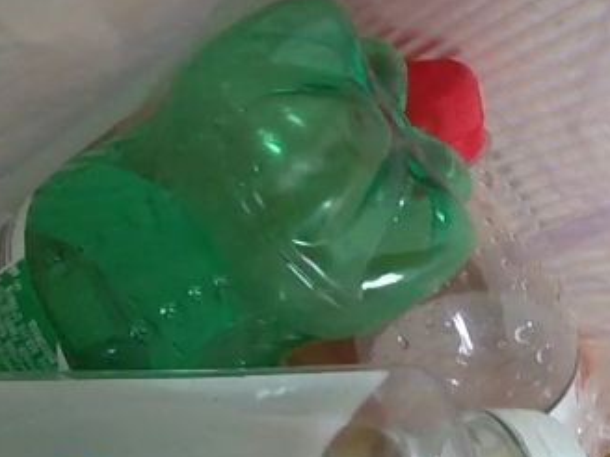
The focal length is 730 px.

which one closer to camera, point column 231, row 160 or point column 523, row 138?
Point column 231, row 160.

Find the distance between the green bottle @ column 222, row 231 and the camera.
About 5.0in.

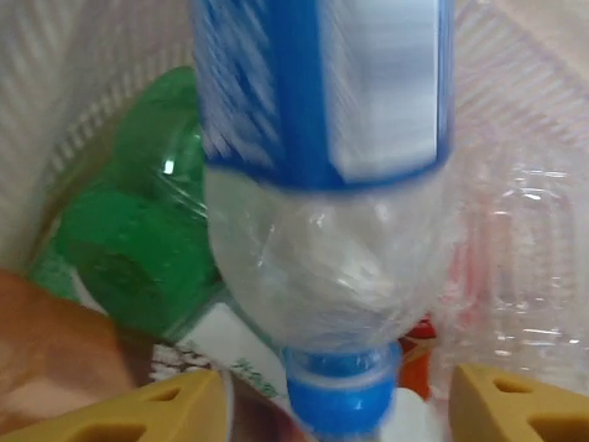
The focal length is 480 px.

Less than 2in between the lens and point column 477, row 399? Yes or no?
No.

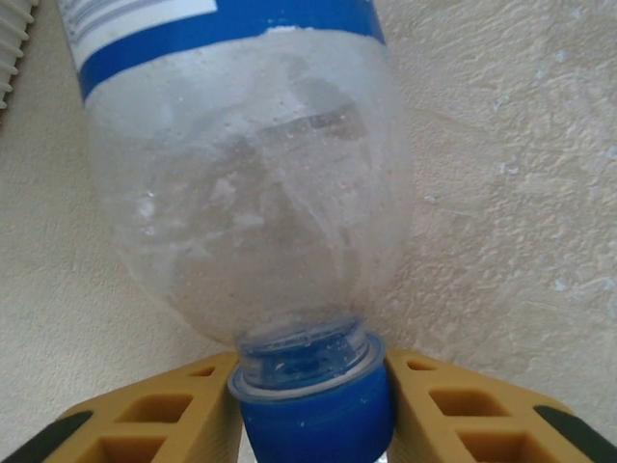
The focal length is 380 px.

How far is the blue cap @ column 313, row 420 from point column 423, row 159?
About 2.6in.

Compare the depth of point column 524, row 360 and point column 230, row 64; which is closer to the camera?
Point column 230, row 64.

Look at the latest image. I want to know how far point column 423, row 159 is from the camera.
About 3.8in.

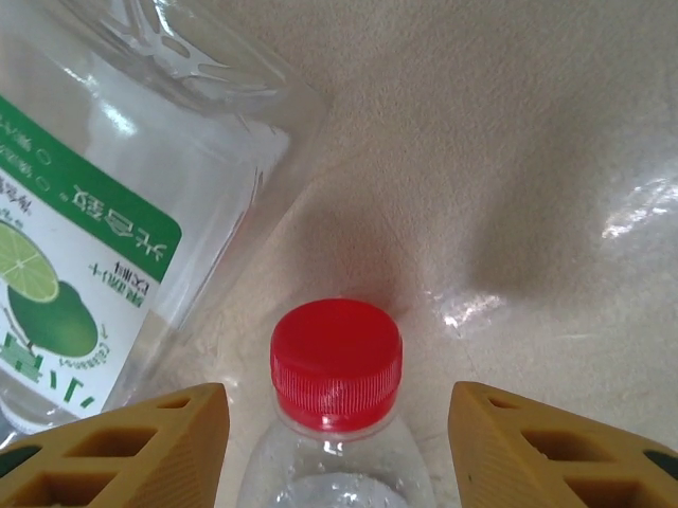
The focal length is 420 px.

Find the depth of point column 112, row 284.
About 3.4in.

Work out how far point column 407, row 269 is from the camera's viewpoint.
About 4.3in.

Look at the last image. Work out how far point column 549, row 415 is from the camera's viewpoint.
About 2.9in.

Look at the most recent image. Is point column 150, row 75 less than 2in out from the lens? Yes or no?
No.

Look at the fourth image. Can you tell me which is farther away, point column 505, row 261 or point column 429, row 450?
Point column 429, row 450.

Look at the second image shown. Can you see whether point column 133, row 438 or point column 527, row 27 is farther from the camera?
Point column 527, row 27.

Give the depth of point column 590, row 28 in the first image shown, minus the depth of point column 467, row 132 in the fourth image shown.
2.4in.

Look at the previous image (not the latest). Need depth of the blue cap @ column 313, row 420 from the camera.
About 2.7in.

